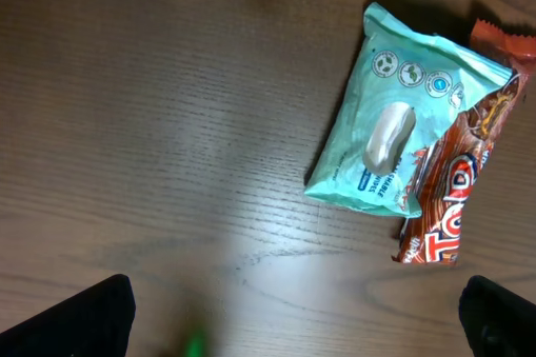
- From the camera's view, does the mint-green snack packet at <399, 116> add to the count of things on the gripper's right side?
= yes
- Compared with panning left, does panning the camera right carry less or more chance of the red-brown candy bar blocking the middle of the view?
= more
